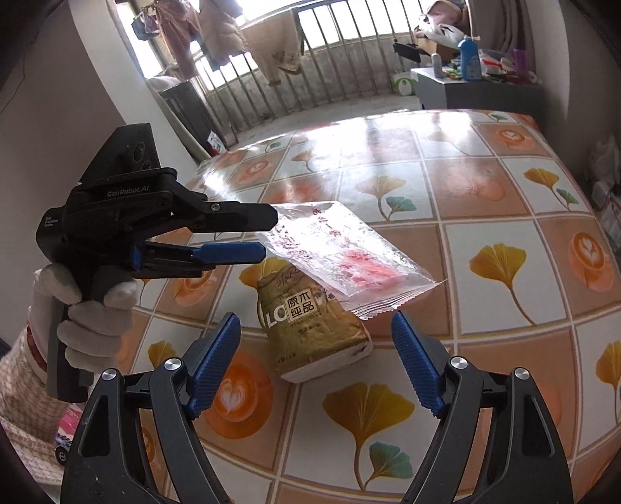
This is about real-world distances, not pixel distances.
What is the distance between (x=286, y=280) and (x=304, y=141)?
0.290 metres

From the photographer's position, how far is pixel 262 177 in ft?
1.062

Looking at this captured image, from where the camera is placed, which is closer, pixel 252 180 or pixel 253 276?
pixel 253 276

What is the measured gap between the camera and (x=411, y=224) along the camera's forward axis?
187mm

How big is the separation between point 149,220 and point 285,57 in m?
2.262

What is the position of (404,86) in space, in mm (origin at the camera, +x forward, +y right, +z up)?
(1598, 750, 1482)

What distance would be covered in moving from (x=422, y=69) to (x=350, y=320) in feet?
3.968

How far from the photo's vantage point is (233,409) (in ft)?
0.451

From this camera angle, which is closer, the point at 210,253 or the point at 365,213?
the point at 210,253

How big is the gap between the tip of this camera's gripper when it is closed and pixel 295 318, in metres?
0.014

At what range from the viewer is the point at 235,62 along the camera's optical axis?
1.657 m

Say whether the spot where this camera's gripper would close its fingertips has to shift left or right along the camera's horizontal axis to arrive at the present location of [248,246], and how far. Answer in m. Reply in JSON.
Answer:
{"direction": "left", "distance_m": 0.053}

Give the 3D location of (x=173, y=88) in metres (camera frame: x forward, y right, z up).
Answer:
(1.175, -1.063, 1.227)

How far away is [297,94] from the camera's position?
1.925 m

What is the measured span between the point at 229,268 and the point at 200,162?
1.518 meters

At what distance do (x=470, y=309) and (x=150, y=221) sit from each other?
0.205 metres

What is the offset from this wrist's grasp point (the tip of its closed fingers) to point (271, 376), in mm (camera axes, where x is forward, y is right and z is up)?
(19, -34, -47)

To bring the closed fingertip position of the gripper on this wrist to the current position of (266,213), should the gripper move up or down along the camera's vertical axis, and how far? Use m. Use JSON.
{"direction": "up", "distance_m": 0.062}

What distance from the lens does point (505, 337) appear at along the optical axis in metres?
0.109

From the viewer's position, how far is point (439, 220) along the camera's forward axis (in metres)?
0.180

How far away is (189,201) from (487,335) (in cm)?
19.1

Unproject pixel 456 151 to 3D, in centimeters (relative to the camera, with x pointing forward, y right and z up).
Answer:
(22.8, 16.2, 12.4)

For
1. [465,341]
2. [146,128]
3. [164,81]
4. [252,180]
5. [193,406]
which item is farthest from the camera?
[164,81]

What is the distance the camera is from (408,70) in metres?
1.557

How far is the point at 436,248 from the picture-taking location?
16.6cm

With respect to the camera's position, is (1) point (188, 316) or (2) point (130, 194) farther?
(1) point (188, 316)

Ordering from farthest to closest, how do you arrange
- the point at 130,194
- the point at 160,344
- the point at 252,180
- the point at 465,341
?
the point at 252,180, the point at 160,344, the point at 465,341, the point at 130,194
